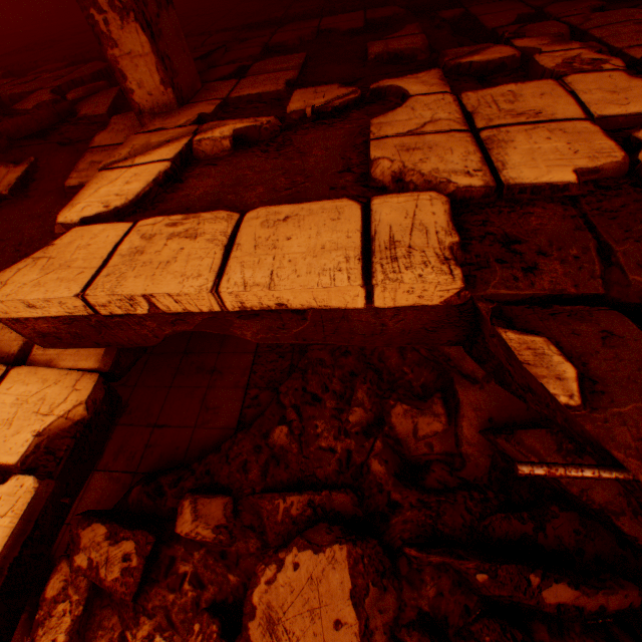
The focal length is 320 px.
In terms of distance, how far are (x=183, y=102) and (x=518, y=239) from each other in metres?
2.75

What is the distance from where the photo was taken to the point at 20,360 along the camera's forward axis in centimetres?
202

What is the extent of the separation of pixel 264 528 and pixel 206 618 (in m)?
0.71

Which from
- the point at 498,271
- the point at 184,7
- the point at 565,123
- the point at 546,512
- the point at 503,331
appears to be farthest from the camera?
the point at 184,7

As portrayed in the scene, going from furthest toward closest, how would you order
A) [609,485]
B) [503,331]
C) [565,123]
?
[609,485] → [565,123] → [503,331]

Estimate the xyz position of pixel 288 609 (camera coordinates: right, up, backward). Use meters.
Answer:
(-0.23, -2.00, -2.23)

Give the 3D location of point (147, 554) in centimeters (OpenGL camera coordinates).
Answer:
(-152, -205, -283)

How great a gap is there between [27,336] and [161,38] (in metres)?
2.30

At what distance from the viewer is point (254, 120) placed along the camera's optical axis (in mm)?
2135

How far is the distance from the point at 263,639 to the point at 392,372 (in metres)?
2.41

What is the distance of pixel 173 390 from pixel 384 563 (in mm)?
3401

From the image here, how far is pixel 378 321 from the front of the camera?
123 cm

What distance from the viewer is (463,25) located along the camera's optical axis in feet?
11.5

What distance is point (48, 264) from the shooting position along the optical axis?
1.45 meters

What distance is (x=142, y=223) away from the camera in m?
1.56

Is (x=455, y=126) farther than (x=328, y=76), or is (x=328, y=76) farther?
(x=328, y=76)

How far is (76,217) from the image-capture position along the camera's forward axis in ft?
5.61

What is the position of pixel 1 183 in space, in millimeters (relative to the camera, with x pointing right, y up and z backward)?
(-3021, 1304, -3035)

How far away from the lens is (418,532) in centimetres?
239

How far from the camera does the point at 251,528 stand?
9.73ft

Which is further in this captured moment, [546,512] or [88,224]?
[546,512]

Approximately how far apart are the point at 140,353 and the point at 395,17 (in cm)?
471
